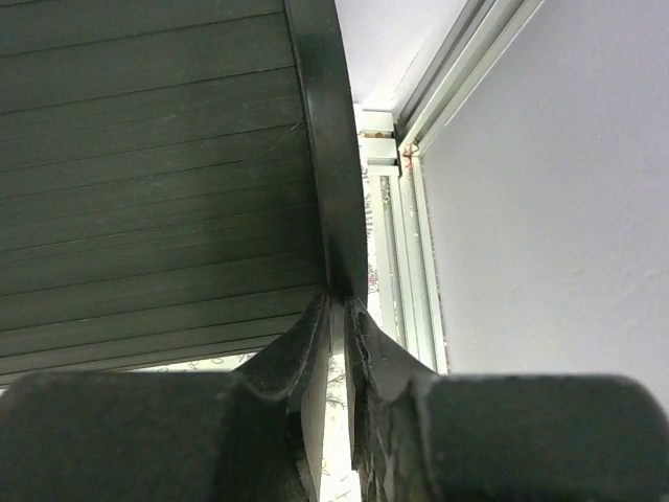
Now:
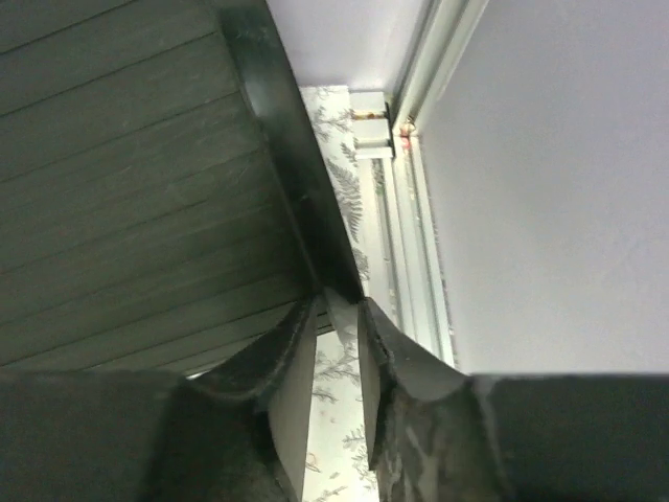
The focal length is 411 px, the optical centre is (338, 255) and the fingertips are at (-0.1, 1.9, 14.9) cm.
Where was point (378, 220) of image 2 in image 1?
[385, 234]
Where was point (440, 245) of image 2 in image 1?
[437, 261]
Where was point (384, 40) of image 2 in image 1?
[402, 68]
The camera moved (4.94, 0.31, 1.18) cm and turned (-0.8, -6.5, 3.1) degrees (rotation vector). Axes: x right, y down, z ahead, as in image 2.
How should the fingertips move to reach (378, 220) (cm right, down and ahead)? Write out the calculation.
Same point in image 1: (385, 234)
Lens distortion: small
Without the rotation = (385, 234) rotated by (0.8, 6.5, -3.1) degrees = (432, 224)
Parallax in x = 432 - 378 = 54 px
Pixels from centre = 432 - 338 = 94 px
Depth = (focal length * move right - pixels from centre * move ahead) / parallax = (411 * 4.94 - 94 * 1.18) / 54 = (2030.34 - 110.92) / 54 = 1919.42 / 54 = 35.5 cm
Right of the camera = (x - centre x) * depth / focal length = (378 - 338) * 35.5 / 411 = 3.5 cm
Down from the camera = (y - centre y) * depth / focal length = (220 - 255) * 35.5 / 411 = -3.0 cm
Offset = (right, down, depth) - fingertips = (3.5, -3.0, 35.5) - (-0.1, 1.9, 14.9) = (3.6, -4.9, 20.6) cm
Between the fingers? no
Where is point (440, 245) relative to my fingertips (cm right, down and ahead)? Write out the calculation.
Same point in image 1: (437, 261)
Lens distortion: small
Without the rotation = (437, 261) rotated by (0.8, 6.5, -3.1) degrees = (488, 249)
Parallax in x = 488 - 440 = 48 px
Pixels from centre = 488 - 338 = 150 px
Depth = (focal length * move right - pixels from centre * move ahead) / parallax = (411 * 4.94 - 150 * 1.18) / 48 = (2030.34 - 177) / 48 = 1853.34 / 48 = 38.6 cm
Right of the camera = (x - centre x) * depth / focal length = (440 - 338) * 38.6 / 411 = 9.6 cm
Down from the camera = (y - centre y) * depth / focal length = (245 - 255) * 38.6 / 411 = -0.9 cm
Offset = (right, down, depth) - fingertips = (9.6, -0.9, 38.6) - (-0.1, 1.9, 14.9) = (9.7, -2.8, 23.7) cm
Between the fingers? no
